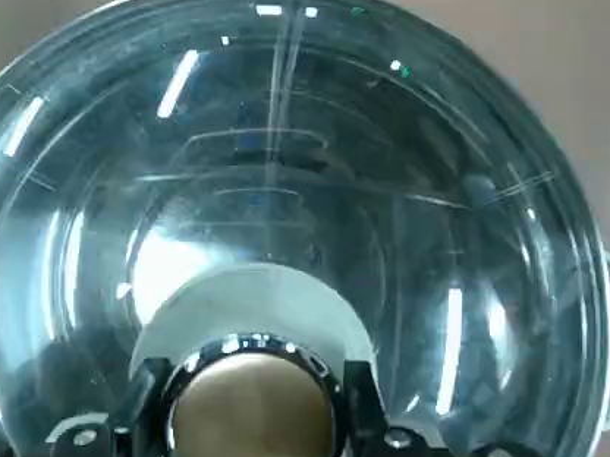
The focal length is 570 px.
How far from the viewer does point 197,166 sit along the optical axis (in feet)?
0.695

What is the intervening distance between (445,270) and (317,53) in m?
0.090

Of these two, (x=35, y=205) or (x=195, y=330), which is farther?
(x=35, y=205)

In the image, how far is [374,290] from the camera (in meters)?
0.219

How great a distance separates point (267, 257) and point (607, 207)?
0.720 ft

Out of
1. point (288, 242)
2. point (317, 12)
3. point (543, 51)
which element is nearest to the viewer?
point (317, 12)

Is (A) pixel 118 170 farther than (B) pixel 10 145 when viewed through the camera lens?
Yes

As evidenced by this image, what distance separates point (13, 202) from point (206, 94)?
0.076 meters

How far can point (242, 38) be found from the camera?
18.8cm

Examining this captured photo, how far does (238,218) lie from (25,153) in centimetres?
7.9

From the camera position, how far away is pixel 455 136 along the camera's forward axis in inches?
7.68

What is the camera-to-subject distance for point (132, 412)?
0.120 metres

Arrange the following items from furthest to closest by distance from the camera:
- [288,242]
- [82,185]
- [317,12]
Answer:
[288,242] → [82,185] → [317,12]

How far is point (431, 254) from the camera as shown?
212 mm

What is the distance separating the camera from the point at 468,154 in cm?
19.6

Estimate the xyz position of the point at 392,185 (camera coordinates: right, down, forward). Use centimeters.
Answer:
(3.2, -1.6, 21.2)

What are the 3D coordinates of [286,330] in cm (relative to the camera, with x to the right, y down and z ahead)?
(-0.5, 2.5, 14.0)

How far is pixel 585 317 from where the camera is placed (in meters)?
0.189

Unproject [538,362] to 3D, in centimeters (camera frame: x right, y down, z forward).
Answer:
(7.9, 4.6, 19.8)

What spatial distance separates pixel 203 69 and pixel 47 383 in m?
0.127

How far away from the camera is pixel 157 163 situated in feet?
0.687

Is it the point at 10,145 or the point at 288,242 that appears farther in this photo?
the point at 288,242
